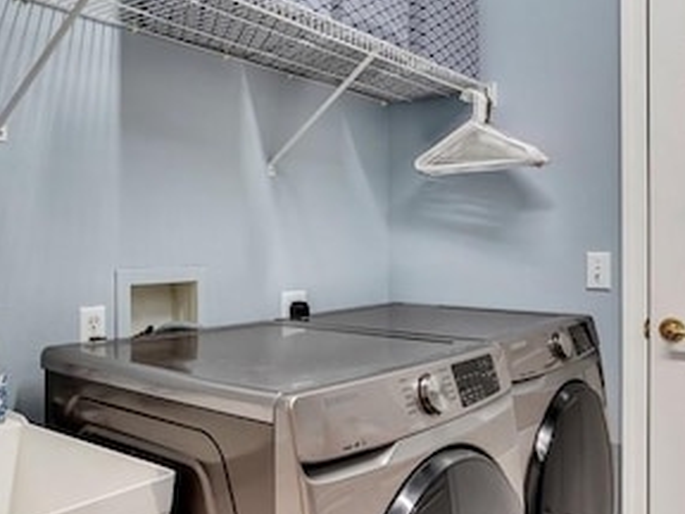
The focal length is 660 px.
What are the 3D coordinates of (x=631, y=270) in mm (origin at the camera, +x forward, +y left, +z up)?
(2165, -888, -37)

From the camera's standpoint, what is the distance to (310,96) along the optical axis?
230 centimetres

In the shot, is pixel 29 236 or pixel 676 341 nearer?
pixel 29 236

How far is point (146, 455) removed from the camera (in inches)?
48.0

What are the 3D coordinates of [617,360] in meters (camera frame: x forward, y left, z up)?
(2.19, -0.85, -0.32)

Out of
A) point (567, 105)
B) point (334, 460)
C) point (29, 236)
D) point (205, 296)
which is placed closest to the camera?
point (334, 460)

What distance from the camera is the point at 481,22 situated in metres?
2.47

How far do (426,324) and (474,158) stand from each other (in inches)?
25.8

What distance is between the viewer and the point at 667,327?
2.13m

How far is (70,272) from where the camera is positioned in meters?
1.54

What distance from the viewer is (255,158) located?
6.81 ft

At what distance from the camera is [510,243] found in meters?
2.41

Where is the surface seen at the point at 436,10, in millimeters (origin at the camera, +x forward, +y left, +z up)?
(2226, -303, 824)

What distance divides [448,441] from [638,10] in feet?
5.22

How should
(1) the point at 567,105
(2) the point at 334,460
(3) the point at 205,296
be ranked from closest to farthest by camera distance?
(2) the point at 334,460 < (3) the point at 205,296 < (1) the point at 567,105

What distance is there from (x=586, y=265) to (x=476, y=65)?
0.82 meters

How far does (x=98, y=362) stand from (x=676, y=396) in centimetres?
172

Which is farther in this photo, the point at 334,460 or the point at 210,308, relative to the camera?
the point at 210,308

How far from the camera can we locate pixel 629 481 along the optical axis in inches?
85.4

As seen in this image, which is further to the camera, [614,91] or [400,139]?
[400,139]

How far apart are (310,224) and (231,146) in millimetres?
444

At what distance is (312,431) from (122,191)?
0.92m

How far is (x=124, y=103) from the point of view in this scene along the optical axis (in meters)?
1.67
